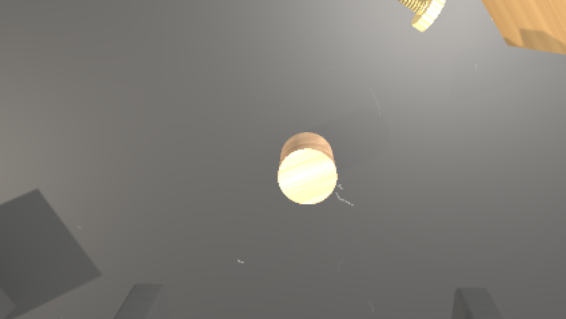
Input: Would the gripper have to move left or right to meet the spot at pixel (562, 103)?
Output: Pretty sure it's right.
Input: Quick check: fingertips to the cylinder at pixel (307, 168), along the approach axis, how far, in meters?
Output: The cylinder at pixel (307, 168): 0.07 m.
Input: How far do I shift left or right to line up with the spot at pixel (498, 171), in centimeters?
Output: 8 cm right, roughly.
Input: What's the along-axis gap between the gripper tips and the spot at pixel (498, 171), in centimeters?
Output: I'd say 10 cm.
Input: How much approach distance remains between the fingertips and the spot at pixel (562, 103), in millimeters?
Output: Something like 99 mm.
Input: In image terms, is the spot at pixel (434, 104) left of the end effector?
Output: Nope.
